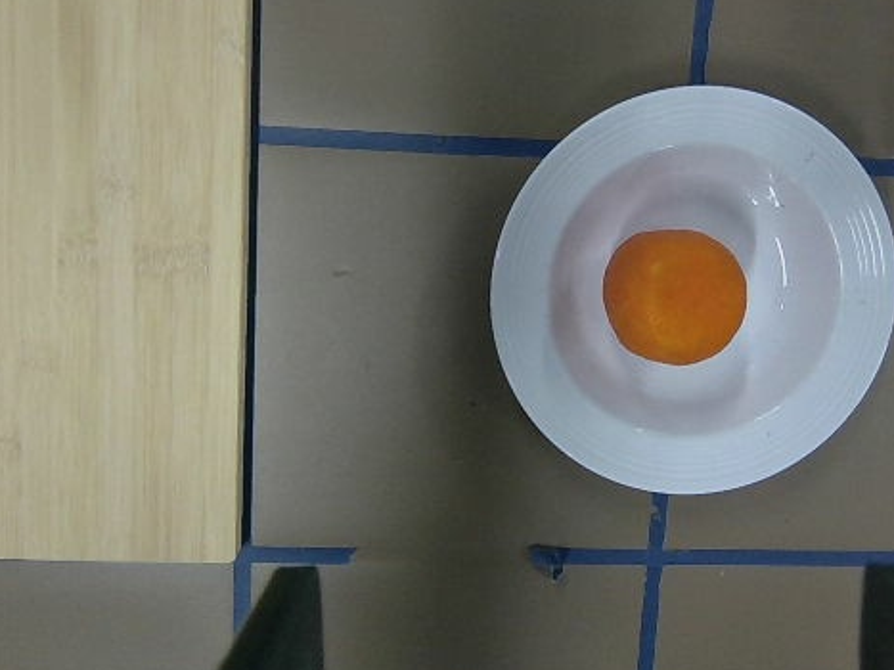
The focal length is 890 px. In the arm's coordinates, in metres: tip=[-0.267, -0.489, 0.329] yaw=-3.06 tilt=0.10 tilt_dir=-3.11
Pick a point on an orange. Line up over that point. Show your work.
Orange: at (672, 284)
Spot straight below the gripper: (480, 301)
Gap right in the image ≈ 0.091 m
Gap up in the image ≈ 0.017 m
Image right, in the arm's axes = (cos(yaw), sin(yaw)) = (cos(-3.06), sin(-3.06)) = (-0.997, -0.082)
Image up, in the arm's axes = (-sin(yaw), cos(yaw)) = (0.082, -0.997)
Move = gap right × image right + gap up × image up = 0.091 × (-0.997, -0.082) + 0.017 × (0.082, -0.997) = (-0.089, -0.024) m
Target = tip + move = (-0.267, -0.489) + (-0.089, -0.024) = (-0.356, -0.513) m
Length of the move = √((-0.089)² + (-0.024)²) = 0.092 m
Already lined up (within 0.02 m)? 0.092 ≥ 0.02, so no
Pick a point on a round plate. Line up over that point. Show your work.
Round plate: at (732, 165)
Spot straight below the gripper: (480, 301)
Gap right in the image ≈ 0.136 m
Gap up in the image ≈ 0.074 m
Image right, in the arm's axes = (cos(yaw), sin(yaw)) = (cos(-3.06), sin(-3.06)) = (-0.997, -0.082)
Image up, in the arm's axes = (-sin(yaw), cos(yaw)) = (0.082, -0.997)
Move = gap right × image right + gap up × image up = 0.136 × (-0.997, -0.082) + 0.074 × (0.082, -0.997) = (-0.130, -0.085) m
Target = tip + move = (-0.267, -0.489) + (-0.130, -0.085) = (-0.397, -0.574) m
Length of the move = √((-0.130)² + (-0.085)²) = 0.155 m
Already lined up (within 0.02 m)? 0.155 ≥ 0.02, so no
